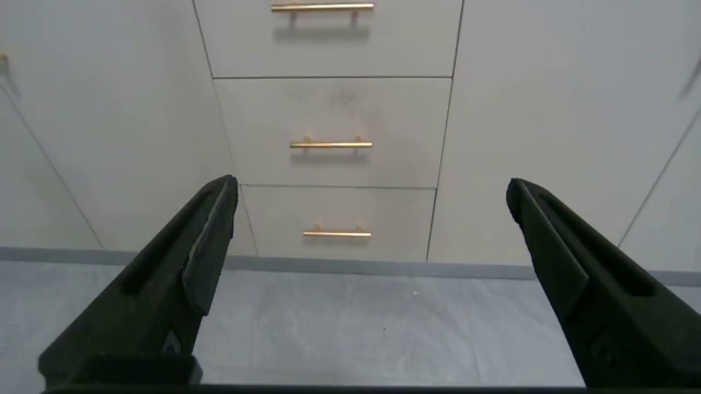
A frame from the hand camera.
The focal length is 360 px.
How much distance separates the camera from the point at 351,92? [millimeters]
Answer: 626 millimeters
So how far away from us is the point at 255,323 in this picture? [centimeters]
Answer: 88 centimeters
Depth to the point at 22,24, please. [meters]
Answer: 0.59 meters
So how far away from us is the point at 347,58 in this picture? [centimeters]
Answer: 59 centimeters
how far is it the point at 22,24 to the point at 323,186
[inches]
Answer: 23 inches
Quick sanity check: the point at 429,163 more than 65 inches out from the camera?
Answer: no
